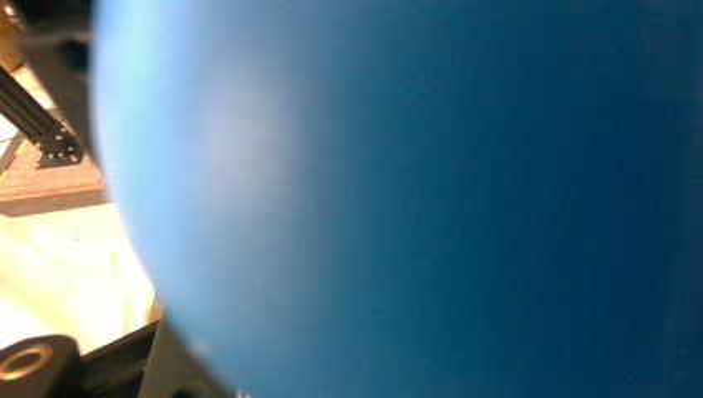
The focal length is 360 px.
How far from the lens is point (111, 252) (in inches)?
16.86

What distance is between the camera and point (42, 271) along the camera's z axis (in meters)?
0.351

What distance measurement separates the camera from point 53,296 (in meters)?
0.333

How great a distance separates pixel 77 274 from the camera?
1.213 feet

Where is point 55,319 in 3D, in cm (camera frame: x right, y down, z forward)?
(-25.8, 10.5, 31.2)

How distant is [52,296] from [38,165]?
5.475ft

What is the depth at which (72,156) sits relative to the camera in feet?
5.226

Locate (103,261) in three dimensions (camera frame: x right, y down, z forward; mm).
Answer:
(-281, 71, 406)

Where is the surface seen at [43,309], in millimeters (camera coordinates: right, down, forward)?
(-270, 97, 315)

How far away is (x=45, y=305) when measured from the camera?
1.047 ft

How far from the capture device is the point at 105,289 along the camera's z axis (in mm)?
371

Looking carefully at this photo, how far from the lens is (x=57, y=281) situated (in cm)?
34.9

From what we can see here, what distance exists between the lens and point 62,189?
1.471 metres
